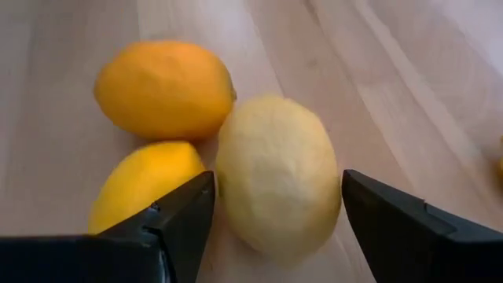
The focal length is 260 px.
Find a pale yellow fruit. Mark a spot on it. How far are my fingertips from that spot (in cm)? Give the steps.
Where the fingertips would meet: at (275, 184), depth: about 10.9 cm
Pale yellow fruit: at (278, 176), depth: about 9.3 cm
Ahead = object depth - fingertip depth = 9.3 - 10.9 = -1.6 cm
Right of the fingertips: about 0.0 cm
Down from the fingertips: about -0.5 cm
Straight-line distance = sqrt(ahead^2 + right^2 + down^2) = sqrt((-1.6)^2 + 0.0^2 + (-0.5)^2) = 1.7 cm
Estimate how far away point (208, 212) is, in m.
0.10
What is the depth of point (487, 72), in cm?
16.9
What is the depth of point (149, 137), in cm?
13.8
